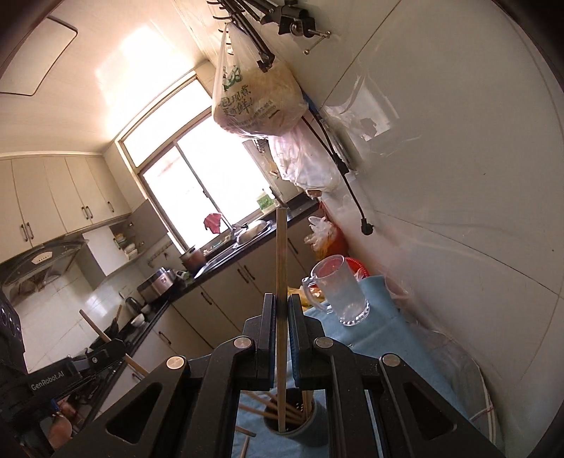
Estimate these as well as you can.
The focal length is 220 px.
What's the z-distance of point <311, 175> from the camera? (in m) 0.620
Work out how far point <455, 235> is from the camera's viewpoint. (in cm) 24.2
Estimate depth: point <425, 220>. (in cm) 31.3
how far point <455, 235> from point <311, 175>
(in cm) 45.4
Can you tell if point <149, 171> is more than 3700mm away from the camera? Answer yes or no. no
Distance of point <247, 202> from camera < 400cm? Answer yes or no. yes
